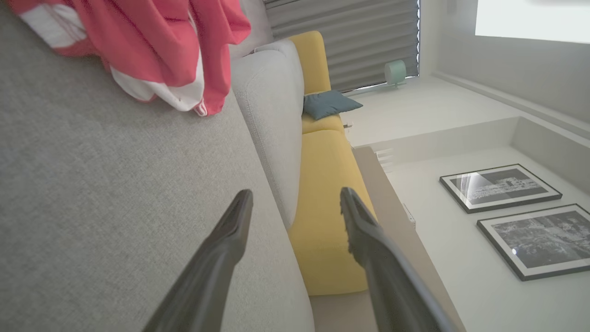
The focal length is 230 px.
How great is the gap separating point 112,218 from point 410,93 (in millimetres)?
3472

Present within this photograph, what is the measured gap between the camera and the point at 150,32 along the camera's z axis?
131mm

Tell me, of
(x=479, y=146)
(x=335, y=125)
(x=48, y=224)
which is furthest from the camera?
(x=479, y=146)

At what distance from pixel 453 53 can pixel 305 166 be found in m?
3.151

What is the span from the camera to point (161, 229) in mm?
179

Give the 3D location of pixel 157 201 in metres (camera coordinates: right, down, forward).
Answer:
(-0.111, 0.020, 0.180)

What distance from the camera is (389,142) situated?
6.622 ft

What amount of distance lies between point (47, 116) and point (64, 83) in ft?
0.081

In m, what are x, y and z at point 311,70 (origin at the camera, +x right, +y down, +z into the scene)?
(0.199, -1.269, 2.696)

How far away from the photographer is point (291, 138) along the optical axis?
971 millimetres

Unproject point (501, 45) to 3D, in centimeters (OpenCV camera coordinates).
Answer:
(213.1, -134.9, 220.6)

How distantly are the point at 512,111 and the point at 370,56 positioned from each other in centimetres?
210.9

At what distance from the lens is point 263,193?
0.436m

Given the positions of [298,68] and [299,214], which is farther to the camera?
[298,68]

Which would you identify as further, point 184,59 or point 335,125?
point 335,125

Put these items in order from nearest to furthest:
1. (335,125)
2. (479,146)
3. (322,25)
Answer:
(335,125)
(479,146)
(322,25)

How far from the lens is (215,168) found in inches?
10.76

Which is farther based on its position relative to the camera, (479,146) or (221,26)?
(479,146)

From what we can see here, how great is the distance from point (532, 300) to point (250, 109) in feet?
4.906

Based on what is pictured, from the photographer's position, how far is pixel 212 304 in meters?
0.061

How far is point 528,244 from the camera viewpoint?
3.879 ft

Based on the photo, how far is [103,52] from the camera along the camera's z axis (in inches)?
4.89

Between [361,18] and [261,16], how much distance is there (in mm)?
1477
